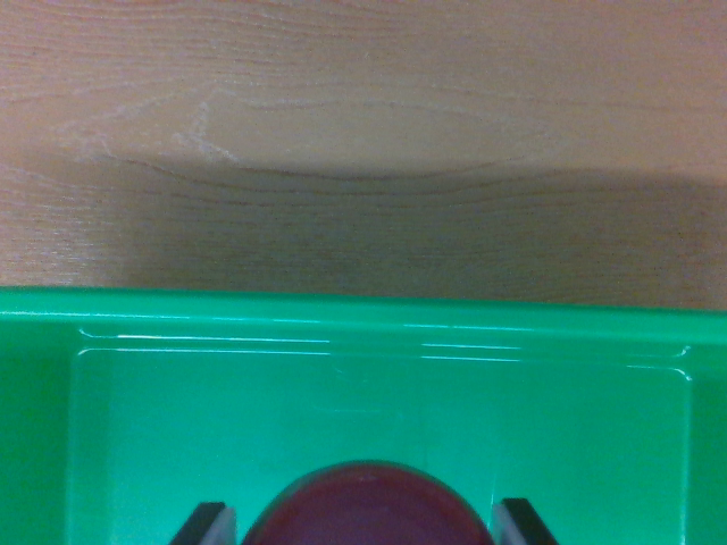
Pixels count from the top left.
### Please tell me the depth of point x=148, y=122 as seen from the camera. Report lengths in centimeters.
38.7cm.

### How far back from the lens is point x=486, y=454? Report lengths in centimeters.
38.6cm.

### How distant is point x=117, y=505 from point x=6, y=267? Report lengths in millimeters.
144mm.

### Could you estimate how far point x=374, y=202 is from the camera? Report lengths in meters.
0.389m.

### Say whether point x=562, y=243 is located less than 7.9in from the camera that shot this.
Nope.

